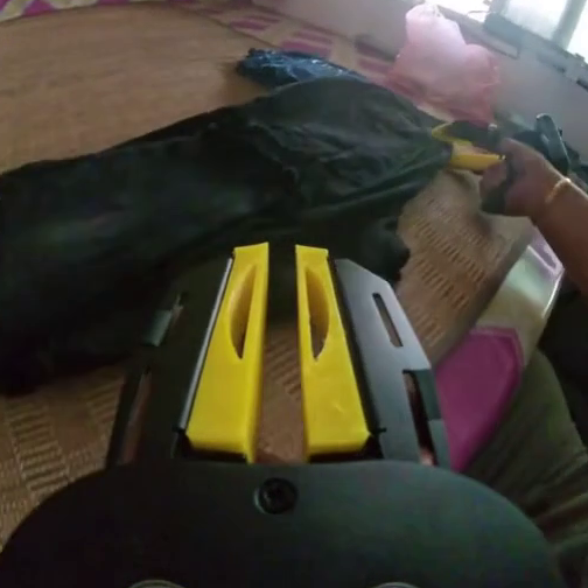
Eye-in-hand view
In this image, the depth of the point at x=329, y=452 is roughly 6.6 cm.
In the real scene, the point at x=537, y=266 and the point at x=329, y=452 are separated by 52.3 cm, point to point.
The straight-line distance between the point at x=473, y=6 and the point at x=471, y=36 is 28.6 cm.
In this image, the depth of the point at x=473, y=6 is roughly 109.5 cm.
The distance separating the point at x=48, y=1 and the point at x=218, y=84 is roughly 172.1 cm.
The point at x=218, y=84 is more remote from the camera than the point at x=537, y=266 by 20.2 cm.
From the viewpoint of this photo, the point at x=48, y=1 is 104.8 cm away.
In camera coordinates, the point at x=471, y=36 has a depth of 106.8 cm.
